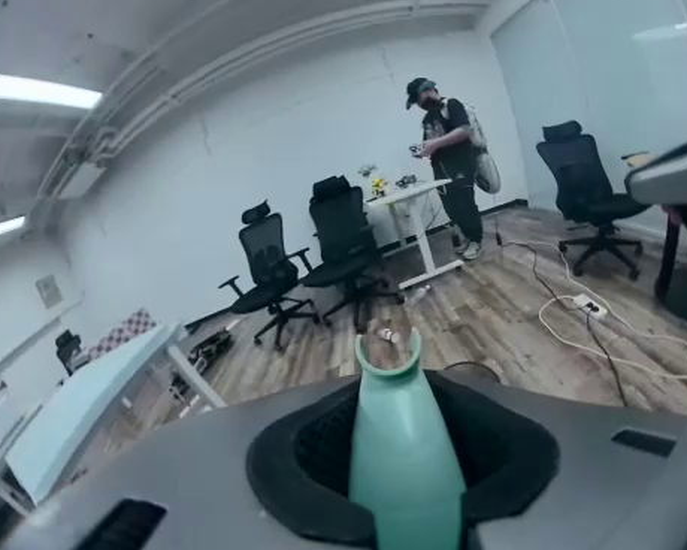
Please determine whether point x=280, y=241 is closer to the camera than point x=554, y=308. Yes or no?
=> no
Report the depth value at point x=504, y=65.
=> 1.68 metres
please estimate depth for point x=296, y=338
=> 1.91 metres
